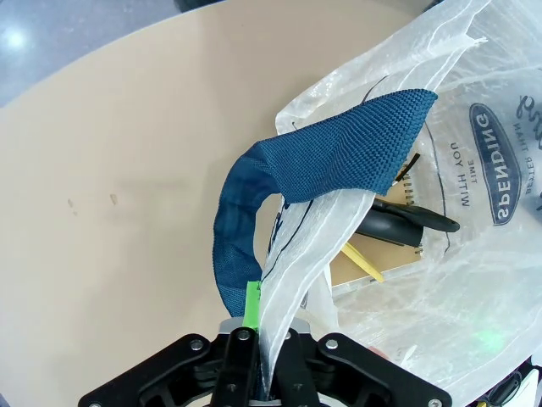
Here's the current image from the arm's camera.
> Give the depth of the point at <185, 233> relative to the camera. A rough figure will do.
Approximately 0.36 meters.
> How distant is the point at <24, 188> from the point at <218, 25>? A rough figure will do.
Approximately 0.34 meters.
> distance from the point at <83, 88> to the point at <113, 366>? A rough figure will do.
Approximately 0.37 meters.
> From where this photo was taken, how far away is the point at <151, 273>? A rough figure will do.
Approximately 0.35 meters.
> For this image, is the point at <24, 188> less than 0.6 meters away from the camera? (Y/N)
Y.
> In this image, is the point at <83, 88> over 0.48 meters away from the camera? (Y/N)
N.
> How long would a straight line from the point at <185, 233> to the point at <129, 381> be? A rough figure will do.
Approximately 0.29 meters.
